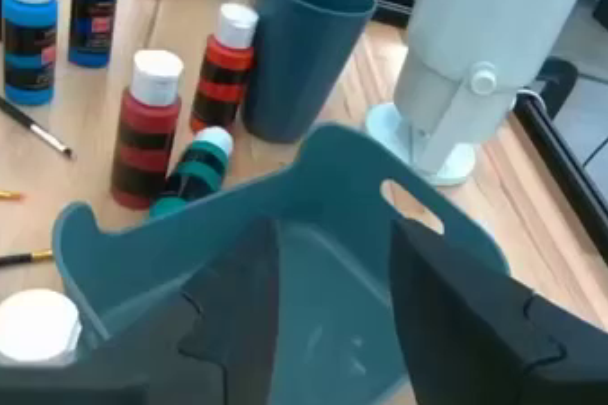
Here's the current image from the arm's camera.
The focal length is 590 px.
**Question:** Hit the red bottle at x=150, y=125 from its right side, as seen in the image: would it move toward the picture's middle?
[A] no
[B] yes
**Answer:** [A] no

**Question:** Suppose the tray at x=168, y=251 gets bumped leftward in the photo. Does that move it toward the centre?
[A] yes
[B] no
**Answer:** [B] no

